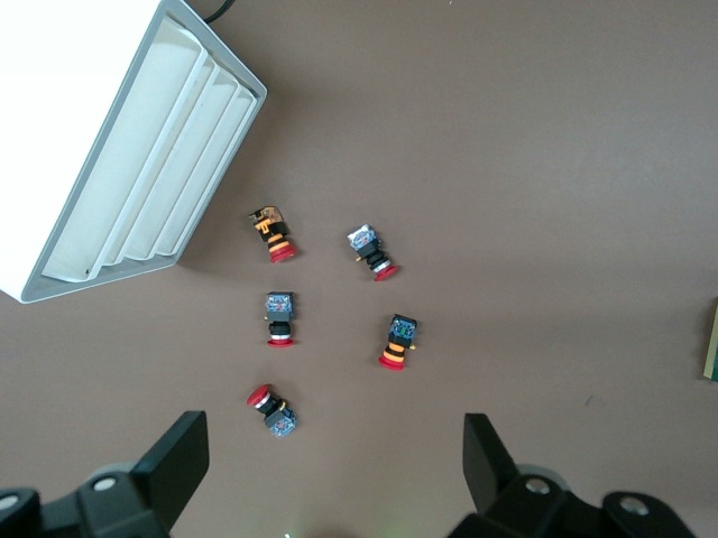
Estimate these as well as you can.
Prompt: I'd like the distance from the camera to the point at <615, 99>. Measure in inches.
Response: 23.1 in

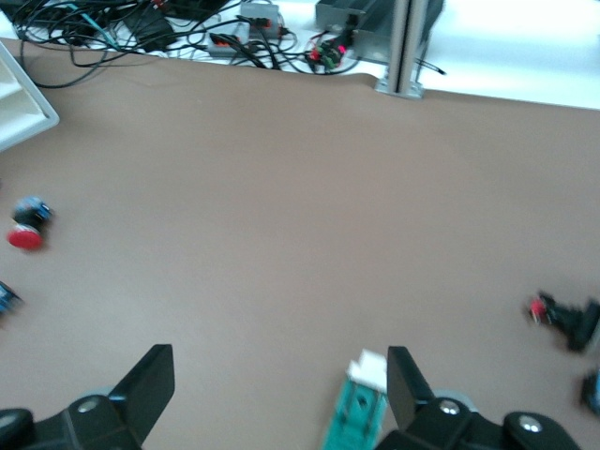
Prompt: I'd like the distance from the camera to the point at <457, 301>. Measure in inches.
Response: 16.8 in

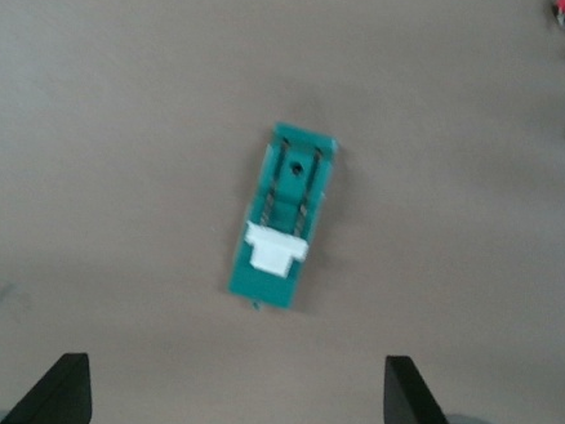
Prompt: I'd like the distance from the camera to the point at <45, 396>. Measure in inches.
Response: 4.9 in

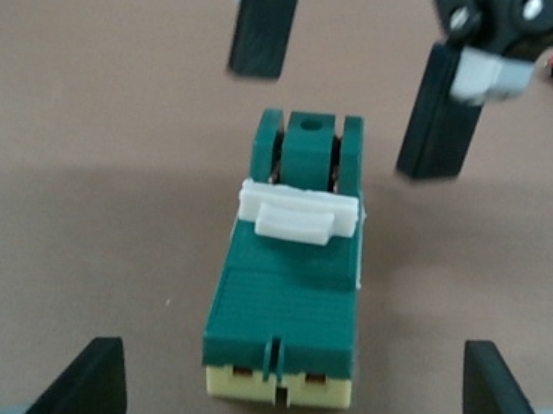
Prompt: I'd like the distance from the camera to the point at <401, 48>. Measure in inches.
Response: 15.7 in

